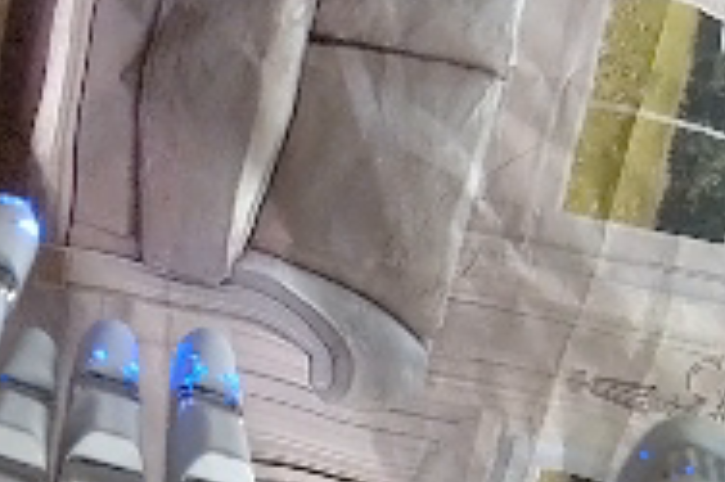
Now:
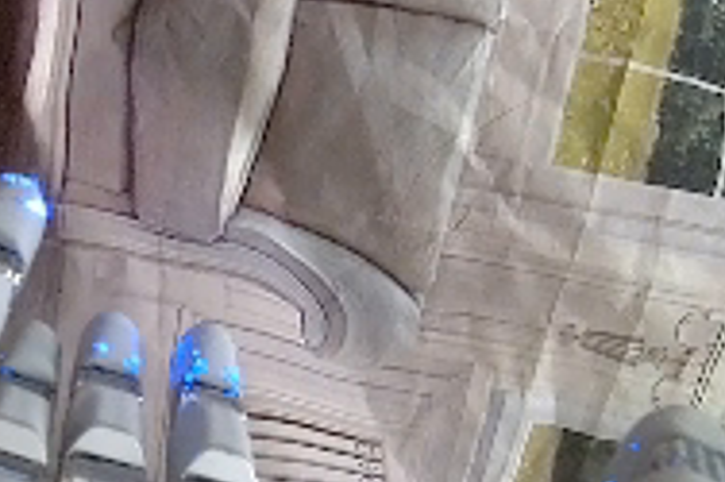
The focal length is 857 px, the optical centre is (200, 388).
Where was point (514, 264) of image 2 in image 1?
[525, 310]
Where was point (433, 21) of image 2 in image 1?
[443, 67]
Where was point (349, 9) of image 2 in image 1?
[358, 54]
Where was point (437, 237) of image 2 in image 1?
[445, 282]
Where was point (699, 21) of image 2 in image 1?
[710, 69]
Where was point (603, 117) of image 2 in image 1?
[613, 165]
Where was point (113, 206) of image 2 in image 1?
[117, 248]
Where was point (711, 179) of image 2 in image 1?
[722, 227]
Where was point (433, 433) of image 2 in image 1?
[441, 479]
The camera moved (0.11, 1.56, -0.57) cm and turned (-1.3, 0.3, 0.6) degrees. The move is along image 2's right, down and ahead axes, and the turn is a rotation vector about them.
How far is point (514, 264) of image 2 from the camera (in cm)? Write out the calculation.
In image 1: (525, 310)
Lens distortion: small, but non-square pixels can throw off triangulation
Depth by eye ≈ 66.3 cm
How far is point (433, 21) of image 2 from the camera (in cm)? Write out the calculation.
In image 1: (443, 67)
Lens distortion: small, but non-square pixels can throw off triangulation
Depth by eye ≈ 62.7 cm
